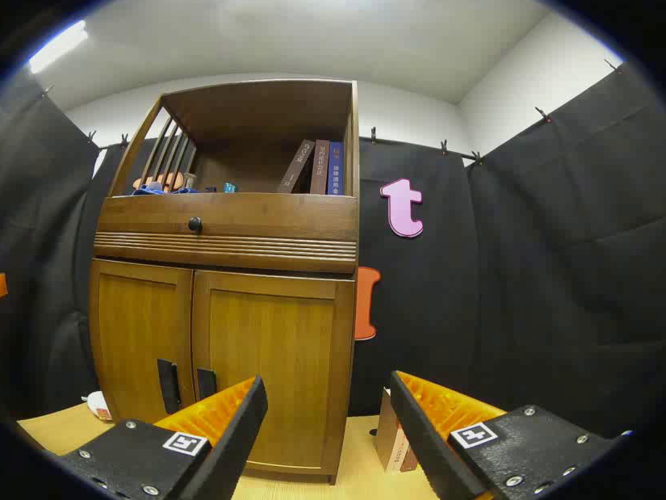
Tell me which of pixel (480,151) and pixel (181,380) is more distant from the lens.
pixel (480,151)
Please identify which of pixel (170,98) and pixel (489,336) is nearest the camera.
pixel (170,98)
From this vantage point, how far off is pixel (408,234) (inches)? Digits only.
43.1
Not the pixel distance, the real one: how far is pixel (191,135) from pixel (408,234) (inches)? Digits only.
41.3
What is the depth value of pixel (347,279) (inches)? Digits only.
17.8
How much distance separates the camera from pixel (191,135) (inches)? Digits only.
33.4
